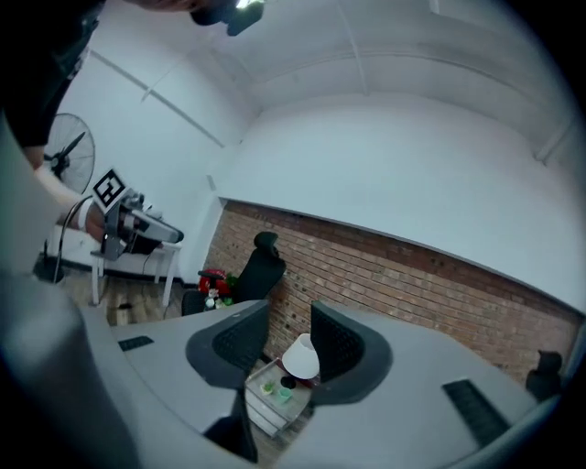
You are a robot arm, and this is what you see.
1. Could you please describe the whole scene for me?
This is a tilted, wide-angle view of a room with white upper walls and a brick lower wall. Two dark gripper jaws reach in from the bottom, with a white lampshade-like object and a small pale cabinet beyond them. On the left are a large fan, a person's arm and a device with a square black-and-white marker.
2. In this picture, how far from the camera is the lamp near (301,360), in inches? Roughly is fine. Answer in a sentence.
The depth is 22 in.
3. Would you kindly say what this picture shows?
It shows a gripper's view of an indoor room with a brick wall, a dark office chair, a small cabinet and a person holding a device on the left.
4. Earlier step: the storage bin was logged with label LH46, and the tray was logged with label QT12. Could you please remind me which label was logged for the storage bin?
LH46
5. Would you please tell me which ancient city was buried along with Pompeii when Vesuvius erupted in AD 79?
Herculaneum
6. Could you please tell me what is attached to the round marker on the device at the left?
The marker on that device is square, not round, and it is mounted on a grey gripper-like frame.
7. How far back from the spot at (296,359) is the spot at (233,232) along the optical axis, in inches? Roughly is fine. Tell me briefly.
43 in more distance.
